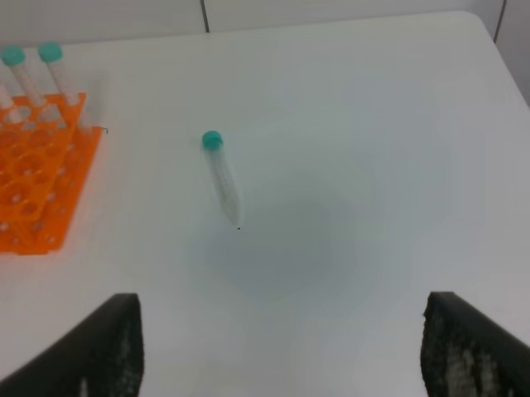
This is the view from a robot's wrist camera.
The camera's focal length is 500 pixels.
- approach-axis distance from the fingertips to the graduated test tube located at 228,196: 35.4 centimetres
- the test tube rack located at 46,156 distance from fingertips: 41.1 centimetres
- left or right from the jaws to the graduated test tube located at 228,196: left
